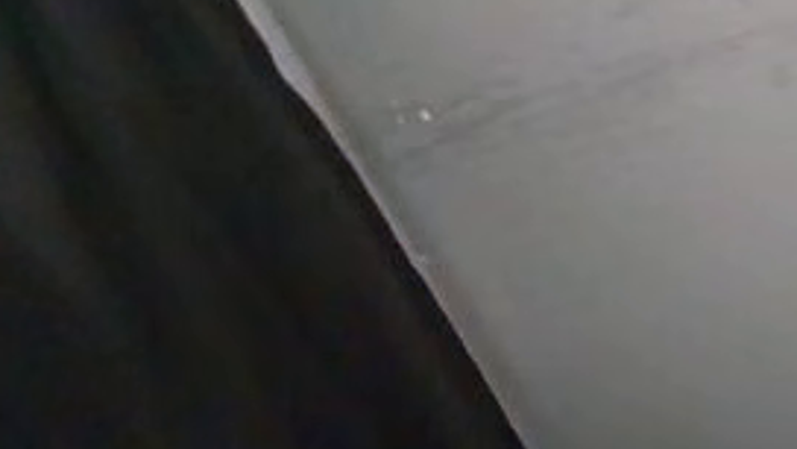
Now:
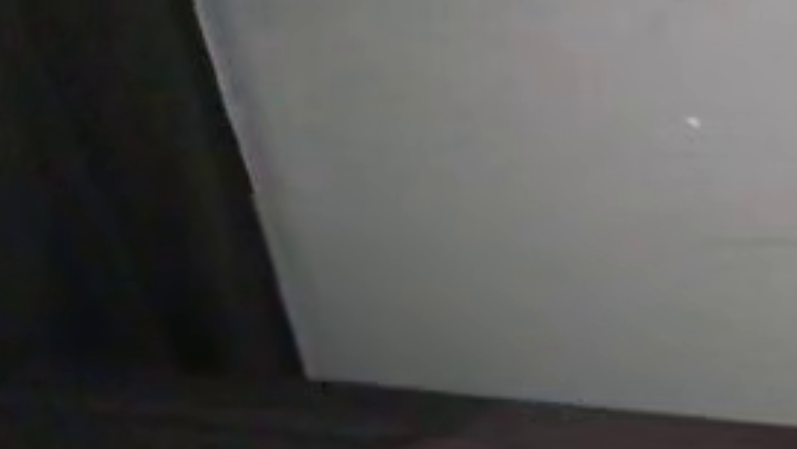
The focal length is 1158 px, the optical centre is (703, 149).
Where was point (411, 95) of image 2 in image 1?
[575, 210]
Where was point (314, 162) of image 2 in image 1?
[509, 297]
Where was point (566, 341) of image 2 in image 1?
[789, 407]
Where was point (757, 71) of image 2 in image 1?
out of view
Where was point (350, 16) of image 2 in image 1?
[499, 152]
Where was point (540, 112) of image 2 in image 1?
[697, 192]
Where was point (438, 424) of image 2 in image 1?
out of view
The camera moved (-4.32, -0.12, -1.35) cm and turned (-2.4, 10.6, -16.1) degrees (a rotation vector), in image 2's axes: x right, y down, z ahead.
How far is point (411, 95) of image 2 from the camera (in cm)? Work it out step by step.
Same point in image 1: (575, 210)
Lens distortion: small
Corrected for the turn = (575, 210) rotated by (2.4, -10.6, 16.1) degrees = (348, 93)
Parallax in x = 348 - 411 = -63 px
Pixels from centre = 348 - 703 = -355 px
Depth = (focal length × move right - pixels from centre × move ahead) / parallax = (1158 × (-4.32) - (-355) × (-1.35)) / (-63) = (-5002.56 - 479.25) / (-63) = -5481.81 / (-63) = 87.0 cm
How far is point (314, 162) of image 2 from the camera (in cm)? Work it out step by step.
Same point in image 1: (509, 297)
Lens distortion: small
Corrected for the turn = (509, 297) rotated by (2.4, -10.6, 16.1) degrees = (254, 162)
Parallax in x = 254 - 314 = -60 px
Pixels from centre = 254 - 703 = -449 px
Depth = (focal length × move right - pixels from centre × move ahead) / parallax = (1158 × (-4.32) - (-449) × (-1.35)) / (-60) = (-5002.56 - 606.15) / (-60) = -5608.71 / (-60) = 93.5 cm
